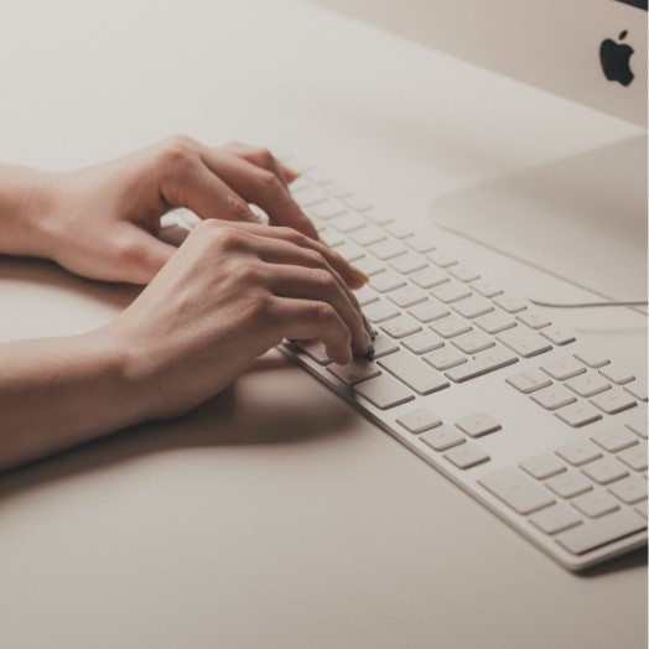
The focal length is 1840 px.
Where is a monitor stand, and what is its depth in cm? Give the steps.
Location: (566, 217)
Endpoints: (430, 207), (645, 224)
Apparent size = √((645 - 430)² + (224 - 207)²) = 216 px
Real size ≈ 12.0 cm
Distance from the camera = focal length × real size / apparent size = 1840 × 12.0 / 216 = 102.2 cm
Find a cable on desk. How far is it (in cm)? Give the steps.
Location: (588, 304)
Endpoints: (533, 304), (647, 302)
Apparent size = √((647 - 533)² + (304 - 302)²) = 114 px
Real size ≈ 5.8 cm
Distance from the camera = focal length × real size / apparent size = 1840 × 5.8 / 114 = 93.6 cm
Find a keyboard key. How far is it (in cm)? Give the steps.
Location: (601, 531)
Endpoints: (560, 544), (642, 518)
Apparent size = √((642 - 560)² + (544 - 518)²) = 86 px
Real size ≈ 3.6 cm
Distance from the camera = focal length × real size / apparent size = 1840 × 3.6 / 86 = 77.0 cm
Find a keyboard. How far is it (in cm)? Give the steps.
Location: (486, 385)
Endpoints: (292, 192), (645, 541)
Apparent size = √((645 - 292)² + (541 - 192)²) = 496 px
Real size ≈ 22.7 cm
Distance from the camera = focal length × real size / apparent size = 1840 × 22.7 / 496 = 84.2 cm
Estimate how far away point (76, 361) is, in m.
0.822
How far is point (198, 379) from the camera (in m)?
0.835
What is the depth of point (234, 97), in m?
1.214
